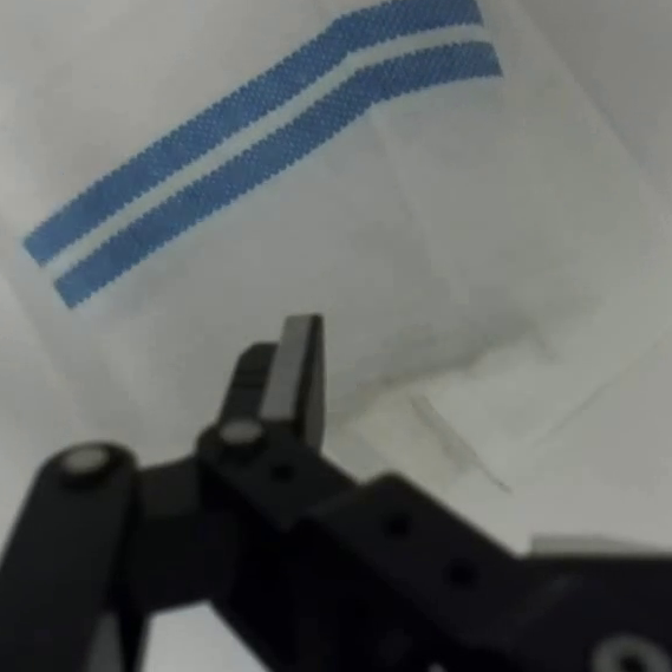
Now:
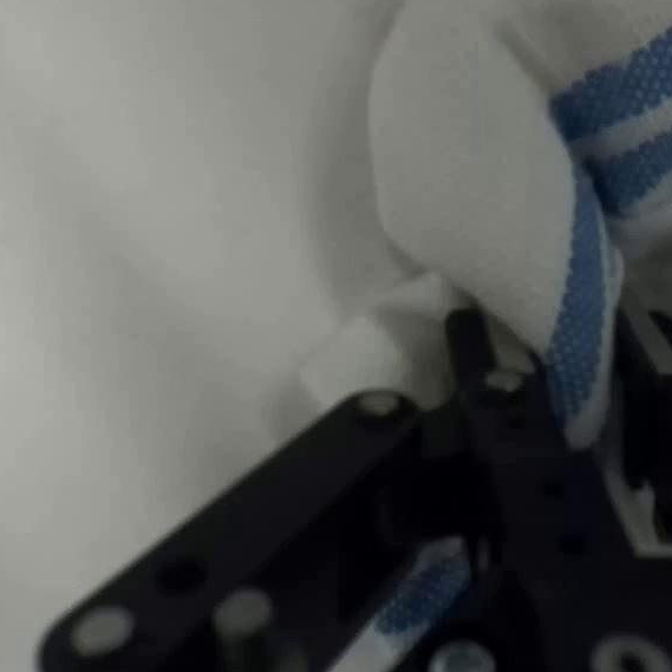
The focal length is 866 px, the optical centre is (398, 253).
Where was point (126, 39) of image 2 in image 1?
out of view
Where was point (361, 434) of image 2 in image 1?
on the gripper
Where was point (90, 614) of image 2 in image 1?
on the gripper
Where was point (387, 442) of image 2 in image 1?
on the gripper
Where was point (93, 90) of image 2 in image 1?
[71, 27]
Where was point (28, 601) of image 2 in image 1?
out of view
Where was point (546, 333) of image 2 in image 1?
moved
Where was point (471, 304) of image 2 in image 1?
moved
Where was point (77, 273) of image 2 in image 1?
[46, 141]
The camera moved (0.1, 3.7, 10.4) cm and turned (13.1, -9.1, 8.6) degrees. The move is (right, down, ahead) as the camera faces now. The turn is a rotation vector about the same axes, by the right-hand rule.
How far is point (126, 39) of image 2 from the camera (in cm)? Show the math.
Match in image 1: out of view, so can't triangulate
Depth ≈ 16.2 cm
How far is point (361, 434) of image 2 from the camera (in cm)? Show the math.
Match in image 1: it moves with the camera, so can't triangulate
Depth ≈ 11.4 cm
